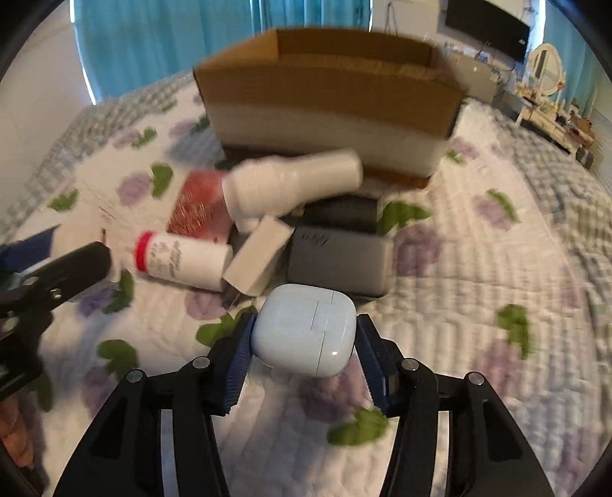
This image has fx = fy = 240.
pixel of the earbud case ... (303, 330)
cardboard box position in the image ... (328, 95)
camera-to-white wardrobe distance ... Not found.
